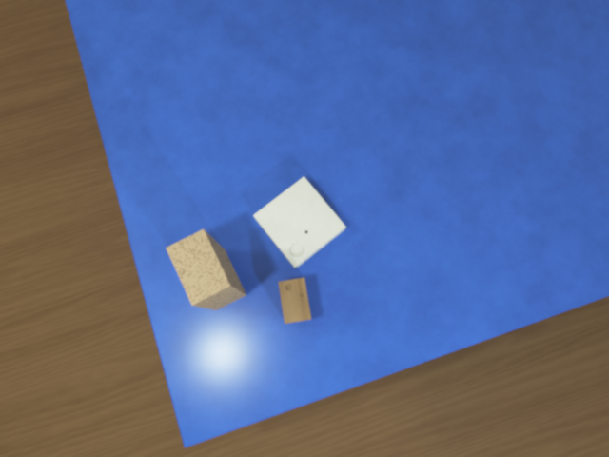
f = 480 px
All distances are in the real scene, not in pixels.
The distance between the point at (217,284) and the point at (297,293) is 15.3 cm.
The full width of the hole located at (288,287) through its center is 1.0 cm.
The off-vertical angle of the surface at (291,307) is 90°.
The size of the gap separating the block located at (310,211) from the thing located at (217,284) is 7.0 cm.
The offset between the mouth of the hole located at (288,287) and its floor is 0.5 cm.
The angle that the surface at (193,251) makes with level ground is 0°.
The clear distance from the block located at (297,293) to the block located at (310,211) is 2.1 cm.
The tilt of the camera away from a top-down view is 12°.
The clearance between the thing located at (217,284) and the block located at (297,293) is 5.4 cm.
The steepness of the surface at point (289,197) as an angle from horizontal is 0°.
